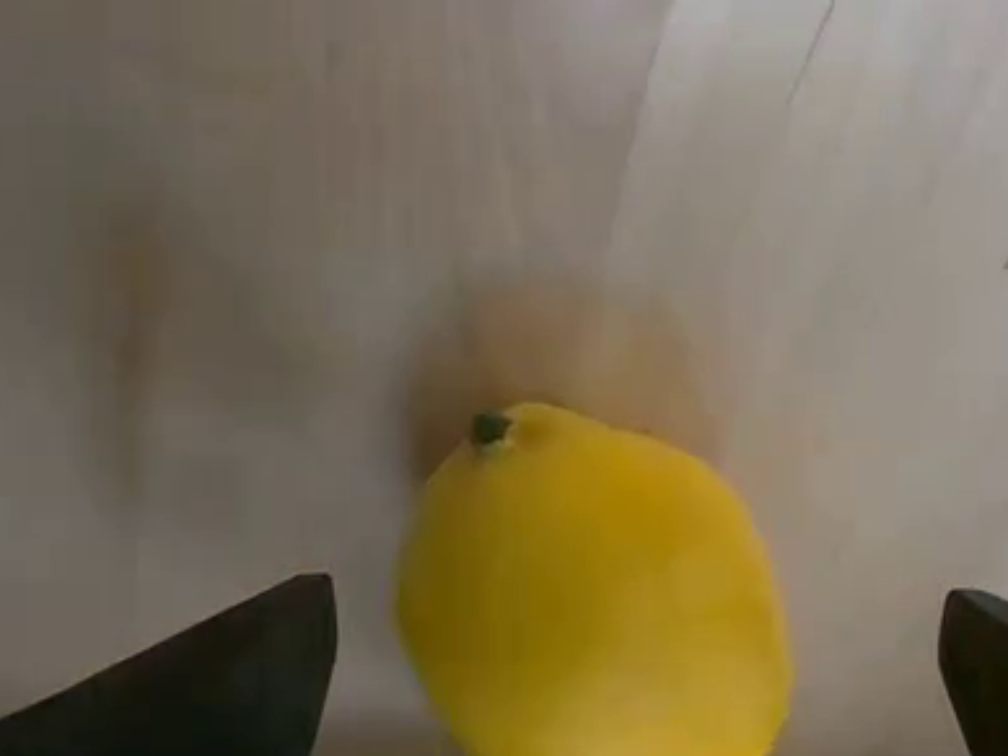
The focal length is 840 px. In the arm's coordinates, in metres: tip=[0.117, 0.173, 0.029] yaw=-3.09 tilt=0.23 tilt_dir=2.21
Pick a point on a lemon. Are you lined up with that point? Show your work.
Lemon: pixel (592, 609)
Spot straight below the gripper: (654, 612)
Error right in the image ≈ -0.008 m
Error up in the image ≈ 0.001 m
Image right, in the arm's axes = (cos(yaw), sin(yaw)) = (cos(-3.09), sin(-3.09)) = (-0.999, -0.052)
Image up, in the arm's axes = (-sin(yaw), cos(yaw)) = (0.052, -0.999)
Move = error right × image right + error up × image up = -0.008 × (-0.999, -0.052) + 0.001 × (0.052, -0.999) = (0.008, -0.001) m
Goal = tip + move = (0.117, 0.173) + (0.008, -0.001) = (0.125, 0.172) m
Length of the move = √(0.008² + (-0.001)²) = 0.008 m
Lined up (within 0.02 m)? 0.008 < 0.02, so yes
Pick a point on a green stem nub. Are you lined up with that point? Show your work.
Green stem nub: pixel (493, 423)
Spot straight below the gripper: (654, 612)
Error right in the image ≈ -0.019 m
Error up in the image ≈ 0.019 m
Image right, in the arm's axes = (cos(yaw), sin(yaw)) = (cos(-3.09), sin(-3.09)) = (-0.999, -0.052)
Image up, in the arm's axes = (-sin(yaw), cos(yaw)) = (0.052, -0.999)
Move = error right × image right + error up × image up = -0.019 × (-0.999, -0.052) + 0.019 × (0.052, -0.999) = (0.020, -0.018) m
Goal = tip + move = (0.117, 0.173) + (0.020, -0.018) = (0.137, 0.155) m
Length of the move = √(0.020² + (-0.018)²) = 0.027 m
Lined up (within 0.02 m)? 0.027 ≥ 0.02, so no
